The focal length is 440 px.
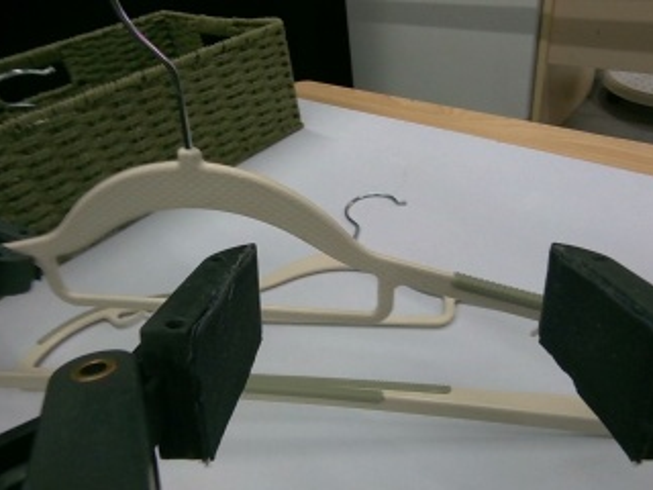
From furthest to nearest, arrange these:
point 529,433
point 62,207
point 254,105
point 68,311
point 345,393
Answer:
1. point 254,105
2. point 62,207
3. point 68,311
4. point 345,393
5. point 529,433

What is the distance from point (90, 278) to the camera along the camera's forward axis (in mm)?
373

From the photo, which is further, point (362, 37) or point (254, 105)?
point (362, 37)

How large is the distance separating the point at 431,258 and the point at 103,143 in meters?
0.290

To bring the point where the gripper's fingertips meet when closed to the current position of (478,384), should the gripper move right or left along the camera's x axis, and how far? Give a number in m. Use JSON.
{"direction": "right", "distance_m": 0.064}

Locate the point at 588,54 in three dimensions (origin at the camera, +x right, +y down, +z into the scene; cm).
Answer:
(76.6, -55.8, 122.9)

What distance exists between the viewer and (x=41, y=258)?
0.208 m

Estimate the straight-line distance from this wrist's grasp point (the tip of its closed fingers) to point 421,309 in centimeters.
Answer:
18.0

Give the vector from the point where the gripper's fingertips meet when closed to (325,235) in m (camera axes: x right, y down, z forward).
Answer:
(-0.018, -0.013, 0.095)

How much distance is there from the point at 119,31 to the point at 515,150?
0.514 metres

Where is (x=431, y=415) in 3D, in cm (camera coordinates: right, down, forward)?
(5.5, 8.8, 22.5)

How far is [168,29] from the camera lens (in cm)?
62.3

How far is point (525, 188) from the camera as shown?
36.2cm

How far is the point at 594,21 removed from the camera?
1.175 meters

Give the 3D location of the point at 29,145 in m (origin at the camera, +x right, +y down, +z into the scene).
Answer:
(-0.225, -0.075, 0.354)

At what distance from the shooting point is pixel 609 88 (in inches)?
63.22

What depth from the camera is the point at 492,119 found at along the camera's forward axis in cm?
51.1

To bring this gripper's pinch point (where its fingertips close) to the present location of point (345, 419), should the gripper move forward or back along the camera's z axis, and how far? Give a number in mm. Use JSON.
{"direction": "forward", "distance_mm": 123}

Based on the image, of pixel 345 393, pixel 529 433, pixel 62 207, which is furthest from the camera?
pixel 62 207

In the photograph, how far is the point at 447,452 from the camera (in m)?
0.210

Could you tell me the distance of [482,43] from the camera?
4.532ft

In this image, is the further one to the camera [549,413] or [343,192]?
[343,192]

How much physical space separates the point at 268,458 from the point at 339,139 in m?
0.352

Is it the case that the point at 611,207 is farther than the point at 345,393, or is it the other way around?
the point at 611,207

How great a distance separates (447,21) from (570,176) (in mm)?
1263

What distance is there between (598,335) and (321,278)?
0.250 meters

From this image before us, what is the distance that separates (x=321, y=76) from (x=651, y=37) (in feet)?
3.083
